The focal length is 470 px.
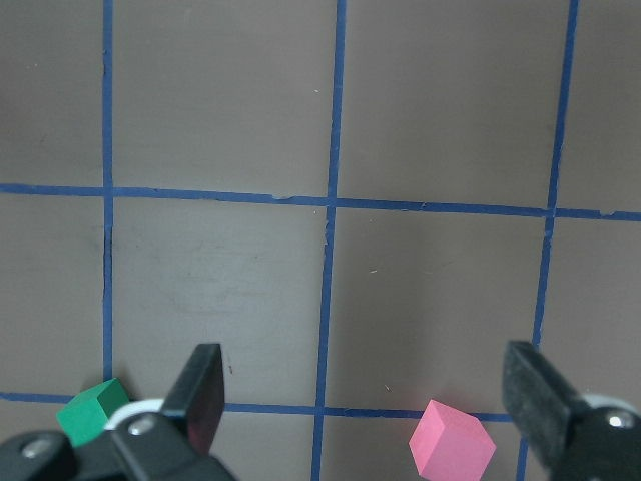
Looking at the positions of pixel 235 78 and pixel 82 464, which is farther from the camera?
pixel 235 78

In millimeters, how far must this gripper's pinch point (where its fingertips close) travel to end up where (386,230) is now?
355

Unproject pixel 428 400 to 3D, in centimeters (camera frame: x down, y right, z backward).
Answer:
(18.3, 11.3, -53.0)

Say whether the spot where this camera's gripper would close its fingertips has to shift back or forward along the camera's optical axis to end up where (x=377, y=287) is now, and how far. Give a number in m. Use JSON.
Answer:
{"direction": "forward", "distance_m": 0.355}

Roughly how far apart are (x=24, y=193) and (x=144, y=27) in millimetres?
216

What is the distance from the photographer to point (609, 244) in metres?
0.514

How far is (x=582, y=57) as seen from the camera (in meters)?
0.489

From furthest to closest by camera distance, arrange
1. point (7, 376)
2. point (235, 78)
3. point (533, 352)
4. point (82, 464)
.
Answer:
point (7, 376), point (235, 78), point (533, 352), point (82, 464)

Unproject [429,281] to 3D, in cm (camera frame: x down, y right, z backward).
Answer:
(4.6, 11.0, -51.4)

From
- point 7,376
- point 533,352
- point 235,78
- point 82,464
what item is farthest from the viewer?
point 7,376

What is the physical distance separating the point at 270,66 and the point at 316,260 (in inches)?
8.19

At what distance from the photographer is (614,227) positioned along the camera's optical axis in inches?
20.14

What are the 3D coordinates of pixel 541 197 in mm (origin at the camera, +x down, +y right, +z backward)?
(-44, 230, -506)

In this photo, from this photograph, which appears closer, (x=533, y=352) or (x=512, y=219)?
(x=533, y=352)

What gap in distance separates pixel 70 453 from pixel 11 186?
1.634ft

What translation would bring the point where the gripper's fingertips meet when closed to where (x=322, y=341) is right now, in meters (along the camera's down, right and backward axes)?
(0.075, -0.019, -0.361)

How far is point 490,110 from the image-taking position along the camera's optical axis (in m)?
0.494

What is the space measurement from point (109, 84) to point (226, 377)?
0.336 meters

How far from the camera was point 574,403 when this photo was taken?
0.353ft

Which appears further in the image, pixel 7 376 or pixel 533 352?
pixel 7 376

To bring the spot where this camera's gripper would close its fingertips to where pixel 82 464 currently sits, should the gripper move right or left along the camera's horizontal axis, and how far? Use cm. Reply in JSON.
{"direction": "left", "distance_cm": 6.2}

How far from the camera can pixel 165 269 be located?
0.508 meters

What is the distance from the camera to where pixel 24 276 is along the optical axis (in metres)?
0.505

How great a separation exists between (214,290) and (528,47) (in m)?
0.420

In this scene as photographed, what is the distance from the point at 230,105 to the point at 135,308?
242mm

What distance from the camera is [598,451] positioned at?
87 mm

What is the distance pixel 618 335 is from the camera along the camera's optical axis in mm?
526
